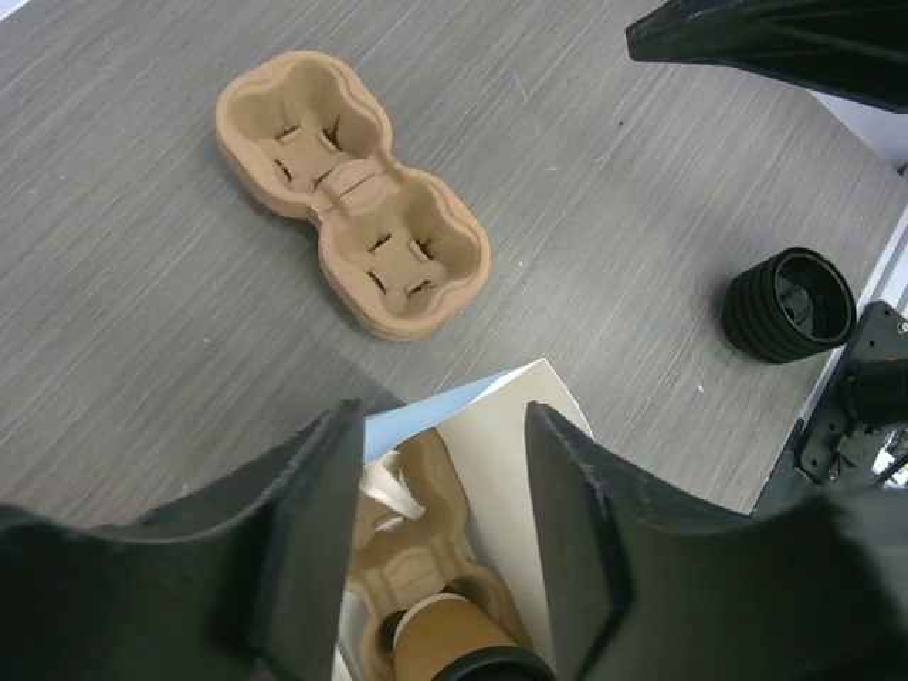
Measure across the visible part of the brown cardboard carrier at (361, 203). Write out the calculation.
Physical size ~ 21.4 cm
Endpoints: (252, 71), (452, 314)
Size in the image = sqrt((452 - 252)**2 + (314 - 71)**2) = 315 px
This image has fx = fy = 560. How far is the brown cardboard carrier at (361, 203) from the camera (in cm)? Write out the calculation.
Depth = focal length * physical size / size in the image = 560 * 21.4 / 315 = 38.0 cm
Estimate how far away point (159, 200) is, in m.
0.408
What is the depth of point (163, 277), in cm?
40.0
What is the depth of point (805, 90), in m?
0.585
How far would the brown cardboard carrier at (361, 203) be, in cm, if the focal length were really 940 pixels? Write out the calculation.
Depth = focal length * physical size / size in the image = 940 * 21.4 / 315 = 63.9 cm
